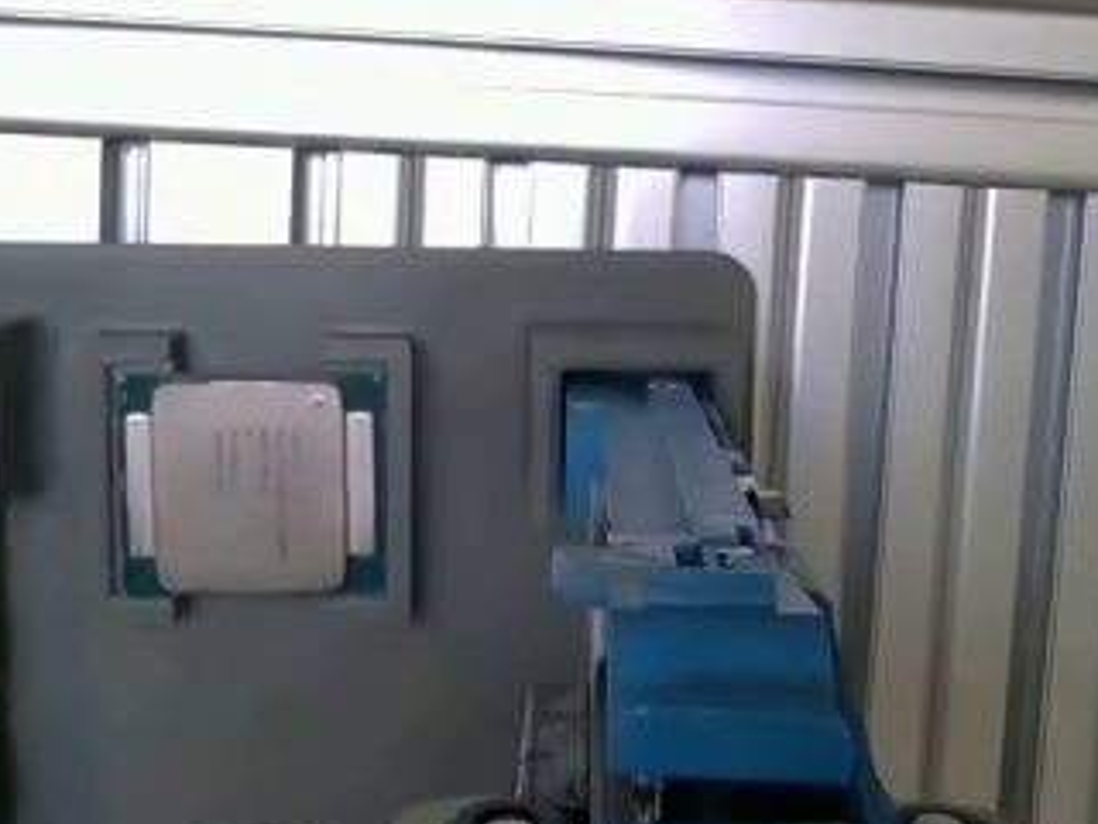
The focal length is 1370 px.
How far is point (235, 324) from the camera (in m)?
0.28
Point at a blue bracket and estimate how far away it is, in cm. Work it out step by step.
Location: (739, 805)
Edges: (594, 749), (849, 712)
Span in pixels = √((849 - 594)² + (749 - 712)²) = 258 px
Actual span ≈ 2.2 cm
Distance = focal length · actual span / span in pixels = 1370 · 2.2 / 258 = 11.7 cm
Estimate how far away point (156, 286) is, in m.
0.28
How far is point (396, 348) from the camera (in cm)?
27.6
